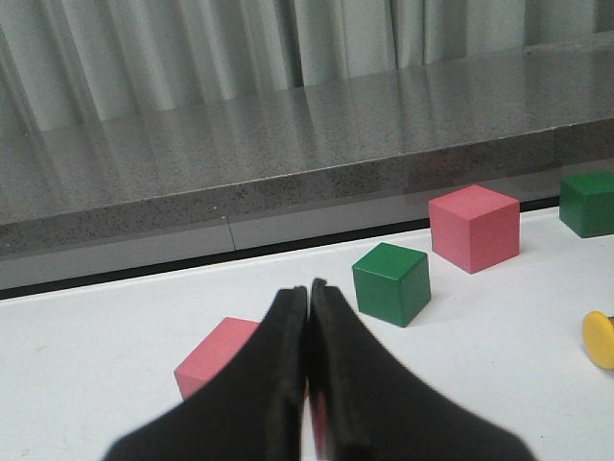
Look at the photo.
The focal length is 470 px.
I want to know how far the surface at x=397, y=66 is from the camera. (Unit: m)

1.13 m

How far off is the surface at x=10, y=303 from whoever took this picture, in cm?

55 cm

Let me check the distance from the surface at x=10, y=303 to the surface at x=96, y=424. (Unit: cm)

26 cm

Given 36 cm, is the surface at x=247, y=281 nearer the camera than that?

No

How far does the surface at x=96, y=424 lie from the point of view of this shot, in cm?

36 cm

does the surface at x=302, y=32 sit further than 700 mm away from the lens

Yes

